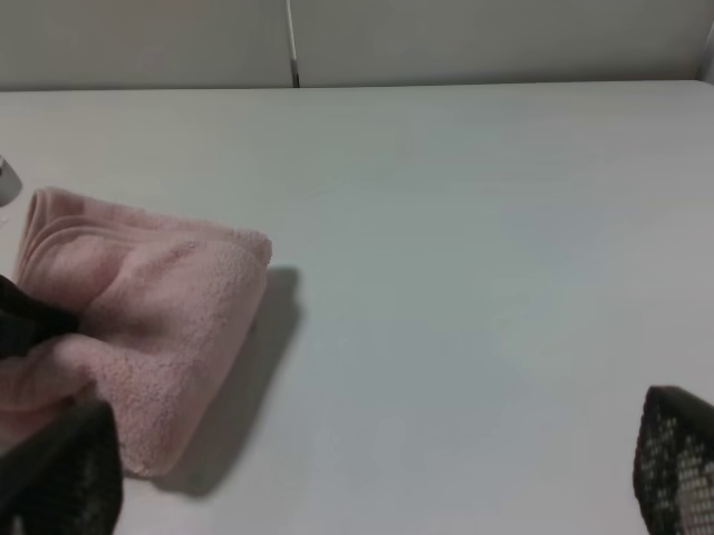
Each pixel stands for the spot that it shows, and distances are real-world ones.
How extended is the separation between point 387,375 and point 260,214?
199mm

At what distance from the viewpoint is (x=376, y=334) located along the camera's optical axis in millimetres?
414

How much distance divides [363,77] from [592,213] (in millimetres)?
282

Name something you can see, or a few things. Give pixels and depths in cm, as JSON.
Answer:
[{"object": "towel", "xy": [169, 323], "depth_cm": 32.0}]

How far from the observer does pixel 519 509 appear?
1.077 feet

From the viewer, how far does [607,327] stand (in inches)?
16.84

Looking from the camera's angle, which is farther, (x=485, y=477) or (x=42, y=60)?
(x=42, y=60)

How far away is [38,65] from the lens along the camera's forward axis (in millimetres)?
676

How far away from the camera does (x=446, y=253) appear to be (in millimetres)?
494

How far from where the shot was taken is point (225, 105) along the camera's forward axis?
2.142ft

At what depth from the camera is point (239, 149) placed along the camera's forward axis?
1.954 ft

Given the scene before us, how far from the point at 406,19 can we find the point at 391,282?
0.298 m

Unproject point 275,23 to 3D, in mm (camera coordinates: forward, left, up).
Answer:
(642, 79, 231)

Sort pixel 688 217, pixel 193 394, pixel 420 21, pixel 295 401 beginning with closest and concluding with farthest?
pixel 193 394 < pixel 295 401 < pixel 688 217 < pixel 420 21

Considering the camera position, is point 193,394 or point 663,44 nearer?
point 193,394

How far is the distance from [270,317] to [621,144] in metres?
0.350

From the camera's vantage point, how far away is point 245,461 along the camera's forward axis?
0.349 m

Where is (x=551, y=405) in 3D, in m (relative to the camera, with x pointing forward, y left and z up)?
(0.377, -0.106, -0.075)
